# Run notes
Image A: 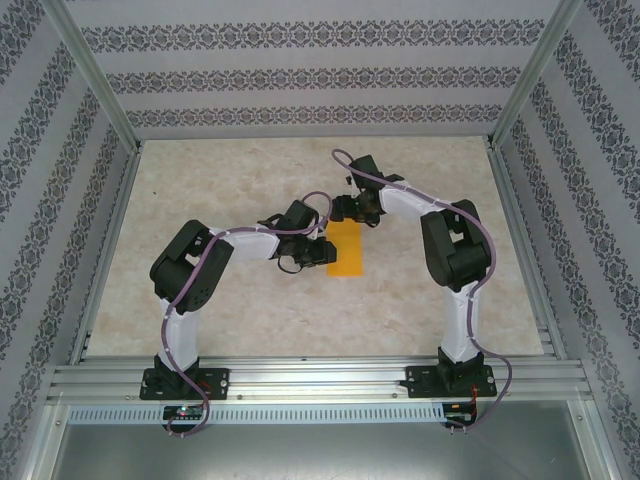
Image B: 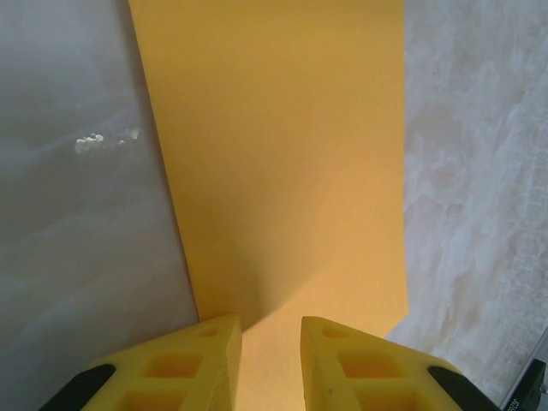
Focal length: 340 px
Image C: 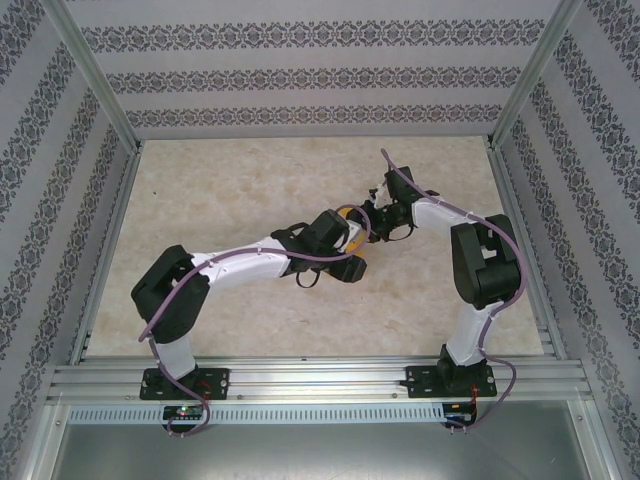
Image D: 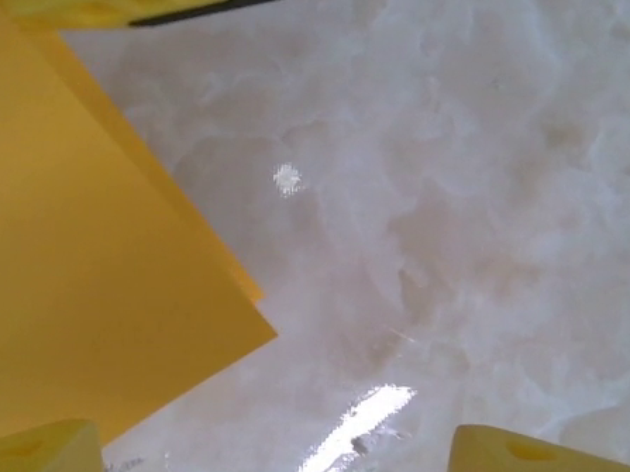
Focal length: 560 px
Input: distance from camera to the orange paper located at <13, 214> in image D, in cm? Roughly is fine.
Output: 11 cm
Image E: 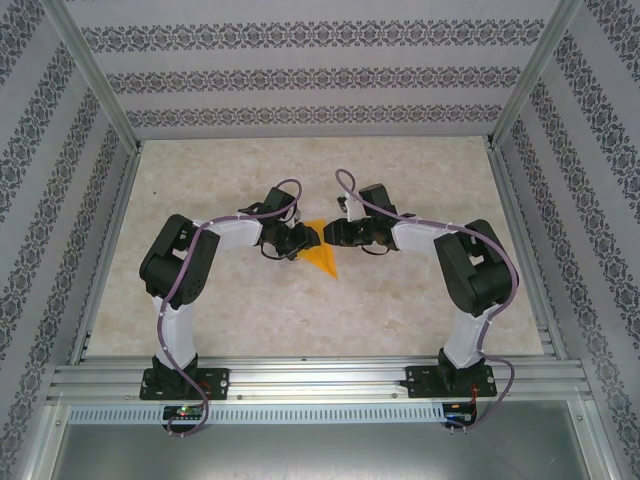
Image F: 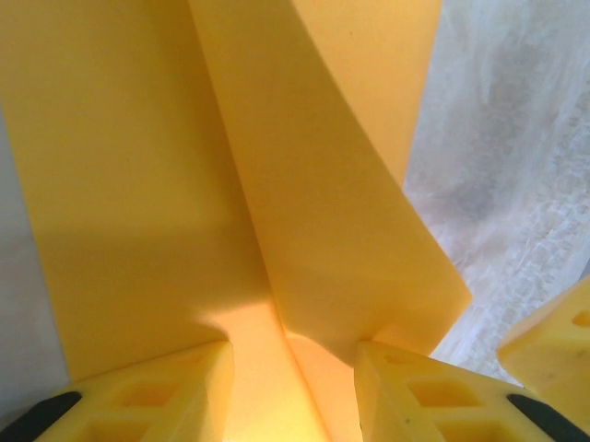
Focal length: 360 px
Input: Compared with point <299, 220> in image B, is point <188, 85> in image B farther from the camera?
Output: nope
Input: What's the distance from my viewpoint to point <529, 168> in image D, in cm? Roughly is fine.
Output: 23 cm
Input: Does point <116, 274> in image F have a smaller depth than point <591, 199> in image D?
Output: yep
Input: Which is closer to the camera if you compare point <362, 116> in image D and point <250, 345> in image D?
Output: point <250, 345> in image D
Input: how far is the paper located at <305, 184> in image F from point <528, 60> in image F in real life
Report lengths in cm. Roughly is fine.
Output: 12 cm
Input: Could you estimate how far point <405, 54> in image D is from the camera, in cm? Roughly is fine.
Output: 22 cm
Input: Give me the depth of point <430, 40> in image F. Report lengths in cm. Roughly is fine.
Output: 10 cm
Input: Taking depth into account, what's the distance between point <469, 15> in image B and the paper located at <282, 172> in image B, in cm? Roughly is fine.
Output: 12 cm
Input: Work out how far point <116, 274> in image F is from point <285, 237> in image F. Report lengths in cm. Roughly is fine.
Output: 4 cm
